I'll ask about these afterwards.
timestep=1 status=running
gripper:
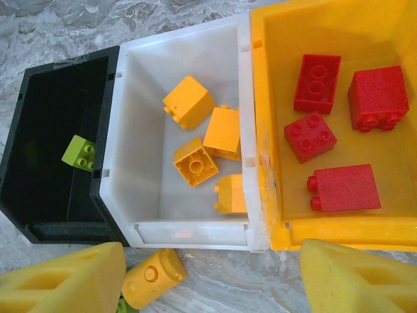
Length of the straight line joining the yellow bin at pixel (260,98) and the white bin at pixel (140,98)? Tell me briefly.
Straight line: 5 in.
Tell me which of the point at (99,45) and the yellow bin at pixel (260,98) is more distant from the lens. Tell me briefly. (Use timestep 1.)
The point at (99,45), I'd say.
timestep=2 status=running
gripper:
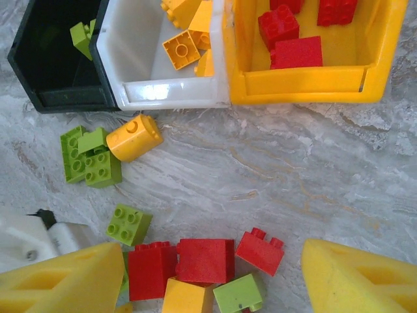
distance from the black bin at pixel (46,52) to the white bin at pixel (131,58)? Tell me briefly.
My estimate is 5 in.
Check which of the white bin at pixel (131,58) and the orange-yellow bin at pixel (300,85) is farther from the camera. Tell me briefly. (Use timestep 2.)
That's the white bin.
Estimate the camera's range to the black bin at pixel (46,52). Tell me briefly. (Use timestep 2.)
Roughly 12 in.
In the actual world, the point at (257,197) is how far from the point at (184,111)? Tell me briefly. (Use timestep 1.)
Straight line: 5 in.
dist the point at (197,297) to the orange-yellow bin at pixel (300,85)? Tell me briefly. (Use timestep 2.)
Around 7 in, point to point.
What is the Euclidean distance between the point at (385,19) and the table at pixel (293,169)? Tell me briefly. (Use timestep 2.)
About 5 in apart.
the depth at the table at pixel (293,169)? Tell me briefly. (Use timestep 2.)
About 9 in.
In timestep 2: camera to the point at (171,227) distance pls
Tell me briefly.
The point at (171,227) sits about 10 in away.
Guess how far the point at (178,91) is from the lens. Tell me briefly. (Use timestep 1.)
I'd say 10 in.
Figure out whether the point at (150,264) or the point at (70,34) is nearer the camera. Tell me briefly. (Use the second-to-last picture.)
That would be the point at (150,264).
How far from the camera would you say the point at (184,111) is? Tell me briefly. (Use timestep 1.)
Close to 10 in.
